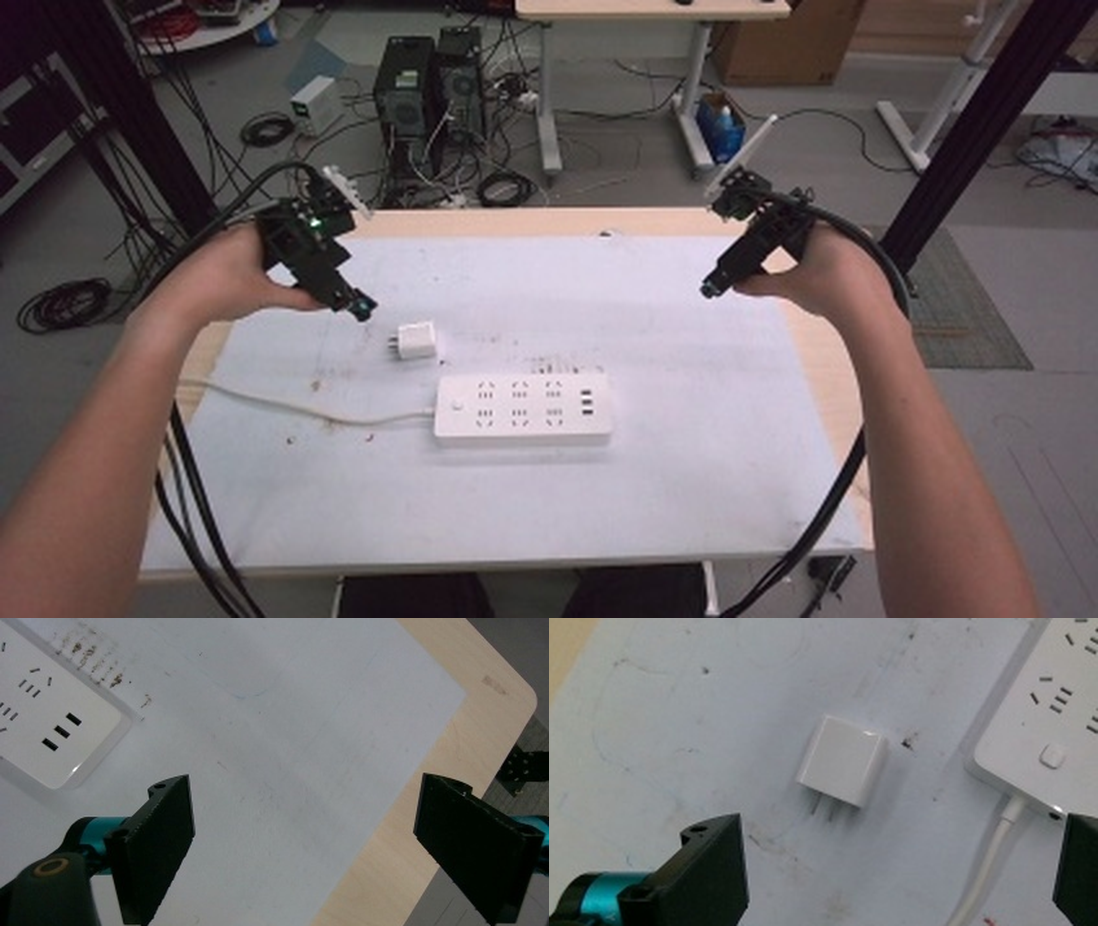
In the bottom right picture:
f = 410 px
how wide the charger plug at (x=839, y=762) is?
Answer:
5.0 cm
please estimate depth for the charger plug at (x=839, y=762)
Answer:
27.1 cm
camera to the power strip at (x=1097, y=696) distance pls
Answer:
24.8 cm
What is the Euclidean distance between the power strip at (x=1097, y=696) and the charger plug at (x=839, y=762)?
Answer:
16.4 cm
